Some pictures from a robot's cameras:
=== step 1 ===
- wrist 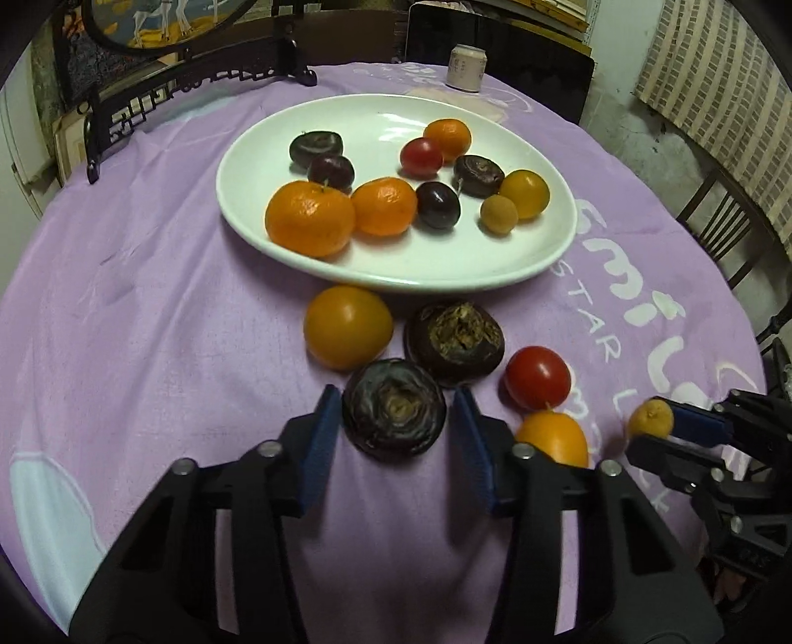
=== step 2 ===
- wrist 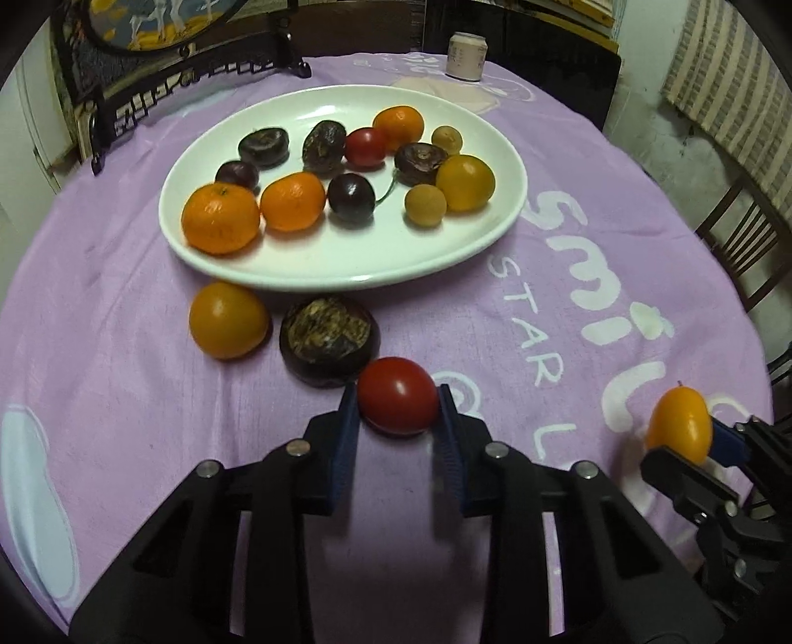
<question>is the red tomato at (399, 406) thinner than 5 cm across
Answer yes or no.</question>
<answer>Yes.</answer>
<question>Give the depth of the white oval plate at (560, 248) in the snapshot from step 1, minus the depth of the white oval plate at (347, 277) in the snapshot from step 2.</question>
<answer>2.9 cm.</answer>
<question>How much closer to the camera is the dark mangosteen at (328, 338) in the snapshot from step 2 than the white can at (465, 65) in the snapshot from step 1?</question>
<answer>26.9 cm.</answer>
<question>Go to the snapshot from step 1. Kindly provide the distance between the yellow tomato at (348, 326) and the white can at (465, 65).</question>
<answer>52.8 cm.</answer>
